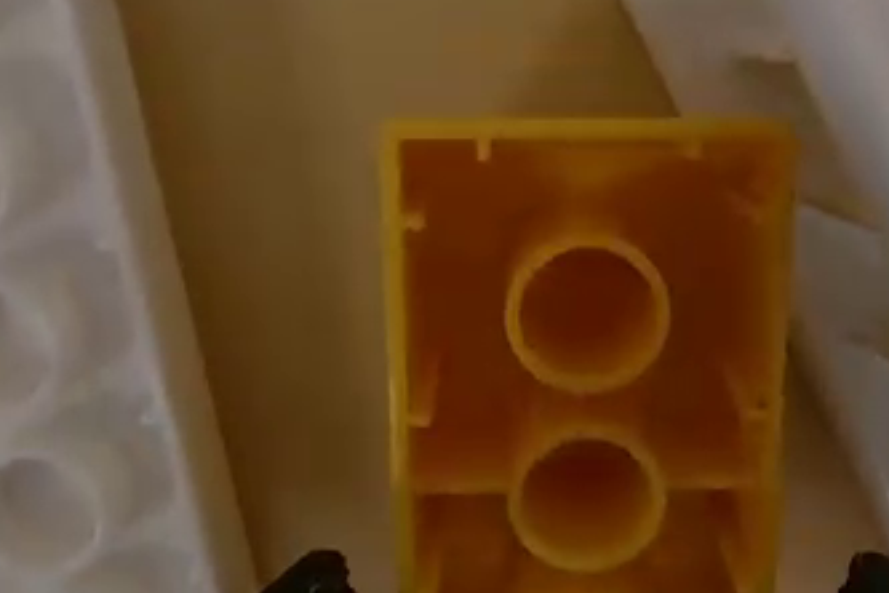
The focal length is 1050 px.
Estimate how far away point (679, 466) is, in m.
0.086
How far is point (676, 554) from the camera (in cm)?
9.0
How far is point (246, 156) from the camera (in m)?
0.102
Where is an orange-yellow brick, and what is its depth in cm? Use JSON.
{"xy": [588, 506], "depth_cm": 8.7}
